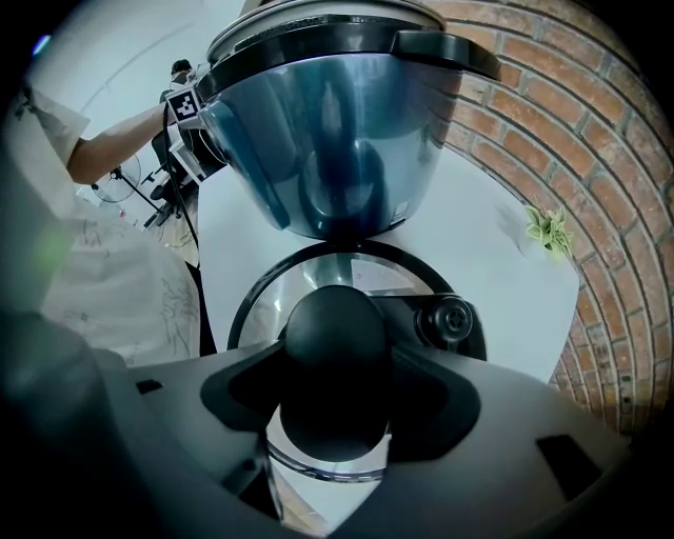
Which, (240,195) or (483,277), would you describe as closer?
(483,277)

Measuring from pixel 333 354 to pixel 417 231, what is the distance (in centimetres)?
19.4

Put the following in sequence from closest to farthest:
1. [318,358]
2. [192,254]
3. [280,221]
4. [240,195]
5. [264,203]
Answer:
[318,358], [264,203], [280,221], [240,195], [192,254]

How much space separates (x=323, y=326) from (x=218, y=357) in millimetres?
63

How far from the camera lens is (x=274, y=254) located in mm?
217

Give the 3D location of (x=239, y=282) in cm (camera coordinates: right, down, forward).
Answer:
(-13.7, 2.4, 20.4)

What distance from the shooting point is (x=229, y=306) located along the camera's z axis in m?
0.19

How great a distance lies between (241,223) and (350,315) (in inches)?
10.16

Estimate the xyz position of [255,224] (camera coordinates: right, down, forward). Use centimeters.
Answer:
(-13.6, -6.8, 24.6)

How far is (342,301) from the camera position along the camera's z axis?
9.9 centimetres

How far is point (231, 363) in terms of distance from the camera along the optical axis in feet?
0.21

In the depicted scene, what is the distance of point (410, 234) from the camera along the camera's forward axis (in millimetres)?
206

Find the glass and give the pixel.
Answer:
[315, 277]

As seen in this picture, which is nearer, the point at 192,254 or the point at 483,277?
the point at 483,277

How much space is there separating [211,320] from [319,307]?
0.20 m

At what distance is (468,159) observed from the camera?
26.7cm

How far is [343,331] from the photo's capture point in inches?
3.66

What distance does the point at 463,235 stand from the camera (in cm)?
19.6
